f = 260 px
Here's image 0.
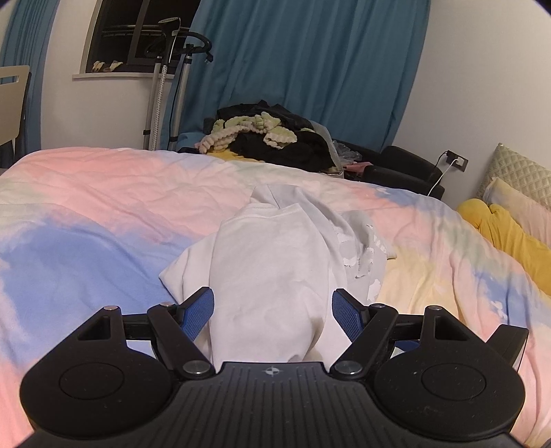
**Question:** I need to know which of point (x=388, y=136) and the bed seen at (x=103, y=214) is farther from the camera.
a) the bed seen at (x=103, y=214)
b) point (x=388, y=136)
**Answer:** b

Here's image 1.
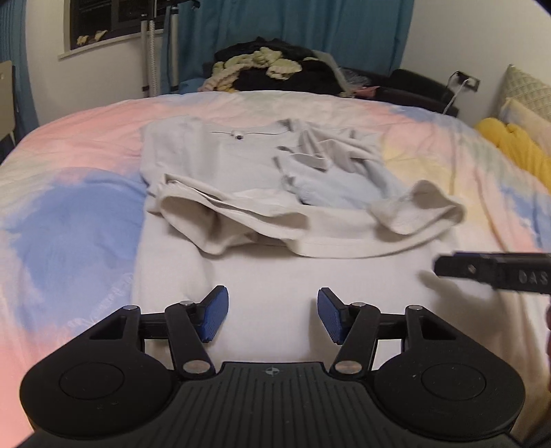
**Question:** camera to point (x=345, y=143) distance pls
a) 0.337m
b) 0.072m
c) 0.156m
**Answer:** a

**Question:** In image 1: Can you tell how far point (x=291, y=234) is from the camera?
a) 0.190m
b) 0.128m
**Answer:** a

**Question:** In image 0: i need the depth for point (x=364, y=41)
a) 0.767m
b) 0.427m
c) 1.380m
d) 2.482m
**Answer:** c

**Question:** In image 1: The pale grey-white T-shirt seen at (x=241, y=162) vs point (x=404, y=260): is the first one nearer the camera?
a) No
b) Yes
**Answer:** a

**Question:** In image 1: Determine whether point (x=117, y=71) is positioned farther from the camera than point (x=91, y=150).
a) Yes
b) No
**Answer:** a

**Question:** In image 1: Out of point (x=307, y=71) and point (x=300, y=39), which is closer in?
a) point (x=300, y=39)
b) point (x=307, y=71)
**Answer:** b

